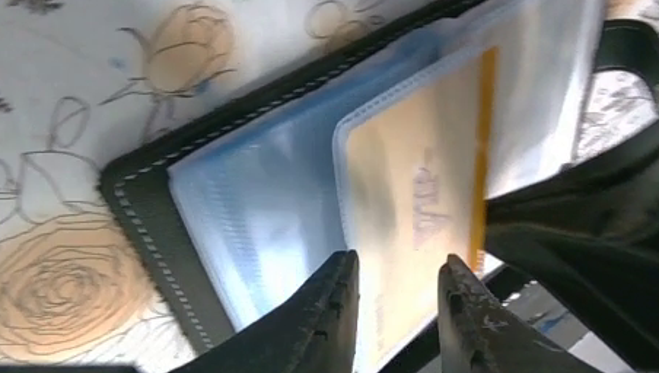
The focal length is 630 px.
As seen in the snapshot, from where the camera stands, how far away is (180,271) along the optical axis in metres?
0.154

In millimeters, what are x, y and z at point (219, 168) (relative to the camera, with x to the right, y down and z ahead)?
(-24, -4, 141)

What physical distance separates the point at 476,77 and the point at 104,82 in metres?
0.097

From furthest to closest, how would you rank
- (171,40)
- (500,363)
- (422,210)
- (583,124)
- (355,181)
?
(583,124), (422,210), (355,181), (171,40), (500,363)

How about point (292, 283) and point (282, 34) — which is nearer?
point (282, 34)

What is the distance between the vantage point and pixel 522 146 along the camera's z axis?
0.210 m

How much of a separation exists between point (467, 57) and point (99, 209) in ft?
0.318

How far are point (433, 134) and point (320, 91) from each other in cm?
4.1

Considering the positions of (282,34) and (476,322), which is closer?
(476,322)

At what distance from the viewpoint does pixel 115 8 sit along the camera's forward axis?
112 millimetres

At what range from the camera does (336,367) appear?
3.86 inches

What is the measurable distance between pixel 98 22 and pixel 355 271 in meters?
0.068

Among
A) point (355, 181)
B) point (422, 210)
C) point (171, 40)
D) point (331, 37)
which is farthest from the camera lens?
point (422, 210)

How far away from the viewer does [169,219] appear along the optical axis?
14.2cm

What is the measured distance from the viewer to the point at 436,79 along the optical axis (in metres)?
0.161

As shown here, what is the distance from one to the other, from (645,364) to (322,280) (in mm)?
104

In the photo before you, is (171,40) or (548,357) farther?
(171,40)

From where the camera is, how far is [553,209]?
16.9 cm

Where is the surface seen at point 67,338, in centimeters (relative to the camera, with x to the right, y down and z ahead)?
(-5.8, 3.4, 14.7)

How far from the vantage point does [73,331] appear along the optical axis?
147 millimetres

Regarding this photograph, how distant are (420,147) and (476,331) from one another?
8.6 centimetres

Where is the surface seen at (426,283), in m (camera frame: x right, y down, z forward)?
(0.032, 0.032, 0.204)

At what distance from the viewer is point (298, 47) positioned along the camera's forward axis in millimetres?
139
